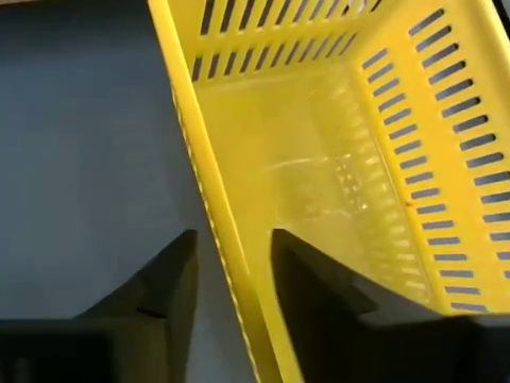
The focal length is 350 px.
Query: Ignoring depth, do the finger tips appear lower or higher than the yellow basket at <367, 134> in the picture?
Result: lower
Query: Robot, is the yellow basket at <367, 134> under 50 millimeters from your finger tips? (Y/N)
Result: N
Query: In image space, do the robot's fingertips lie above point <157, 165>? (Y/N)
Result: N
